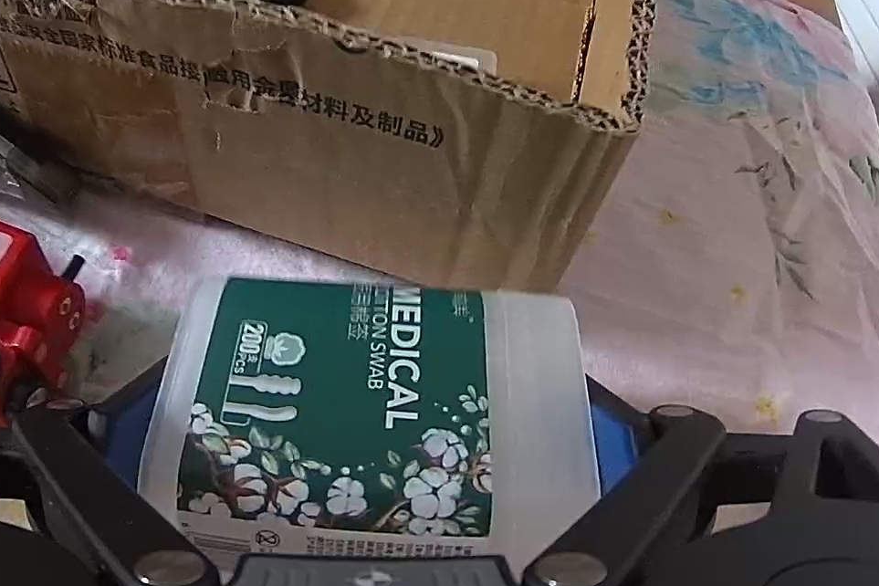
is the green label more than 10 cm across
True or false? False
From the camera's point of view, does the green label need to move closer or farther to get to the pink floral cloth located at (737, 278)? Farther
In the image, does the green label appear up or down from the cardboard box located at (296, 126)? Down
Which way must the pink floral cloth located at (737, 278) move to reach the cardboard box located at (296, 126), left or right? Left
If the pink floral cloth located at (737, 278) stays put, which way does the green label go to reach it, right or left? Right
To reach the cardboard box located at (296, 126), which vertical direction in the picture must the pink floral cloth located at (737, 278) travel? Up
